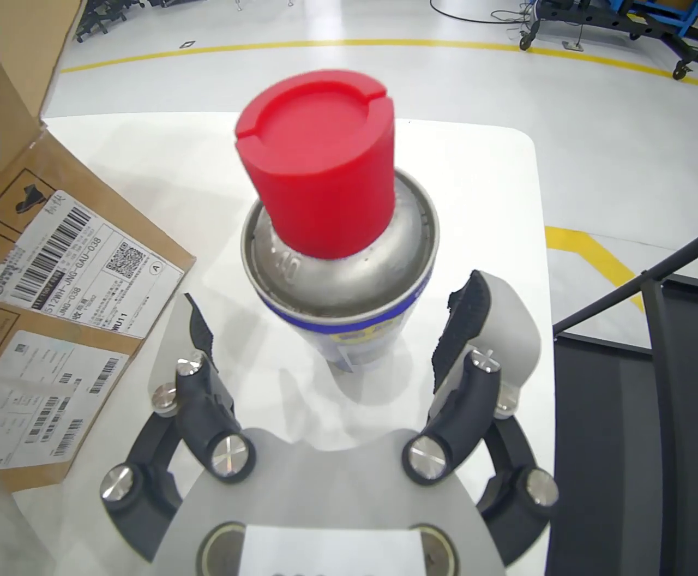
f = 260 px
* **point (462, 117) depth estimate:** 126.4 centimeters
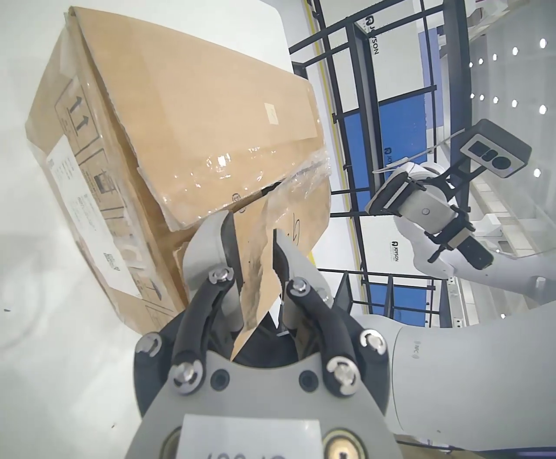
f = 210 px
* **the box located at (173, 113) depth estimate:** 11.9 centimeters
